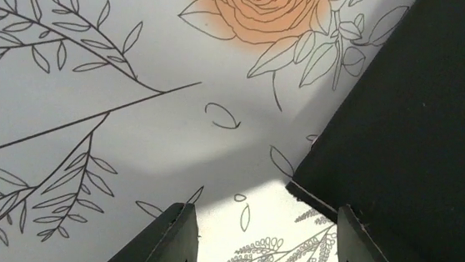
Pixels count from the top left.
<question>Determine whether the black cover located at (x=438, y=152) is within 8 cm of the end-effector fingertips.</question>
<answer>yes</answer>
